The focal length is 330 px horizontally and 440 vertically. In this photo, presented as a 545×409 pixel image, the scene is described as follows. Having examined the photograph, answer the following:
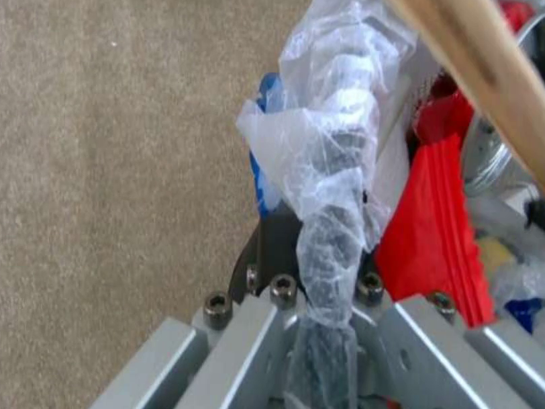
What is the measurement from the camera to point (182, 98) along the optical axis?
1.622 ft

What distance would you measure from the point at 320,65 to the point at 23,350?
1.345ft

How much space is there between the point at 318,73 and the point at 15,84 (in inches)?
19.93

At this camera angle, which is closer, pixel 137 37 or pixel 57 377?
pixel 57 377

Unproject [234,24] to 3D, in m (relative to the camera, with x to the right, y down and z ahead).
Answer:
(-0.064, -0.230, 0.561)

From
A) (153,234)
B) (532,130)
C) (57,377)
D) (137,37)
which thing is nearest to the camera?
(532,130)

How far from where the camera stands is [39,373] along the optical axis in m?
0.353

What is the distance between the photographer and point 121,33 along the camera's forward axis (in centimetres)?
50.8

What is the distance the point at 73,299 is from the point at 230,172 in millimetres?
228

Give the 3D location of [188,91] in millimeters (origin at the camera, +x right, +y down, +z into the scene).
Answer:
(-128, -129, 501)

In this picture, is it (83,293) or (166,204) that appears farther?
(166,204)

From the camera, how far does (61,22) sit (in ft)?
1.619

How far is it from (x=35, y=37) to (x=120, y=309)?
1.094ft

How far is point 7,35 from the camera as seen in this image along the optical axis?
46.8 cm

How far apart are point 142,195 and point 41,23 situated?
26.2 centimetres

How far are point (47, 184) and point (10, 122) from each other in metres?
0.087

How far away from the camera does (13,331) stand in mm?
360

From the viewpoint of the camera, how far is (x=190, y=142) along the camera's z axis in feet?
1.556

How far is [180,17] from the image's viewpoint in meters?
0.541

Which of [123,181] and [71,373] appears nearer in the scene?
[71,373]

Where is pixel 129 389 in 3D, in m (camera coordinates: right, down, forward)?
(-0.028, 0.027, 0.064)

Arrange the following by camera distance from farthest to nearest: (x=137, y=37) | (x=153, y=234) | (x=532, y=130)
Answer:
(x=137, y=37) > (x=153, y=234) > (x=532, y=130)

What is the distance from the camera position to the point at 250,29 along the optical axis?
56.4 centimetres
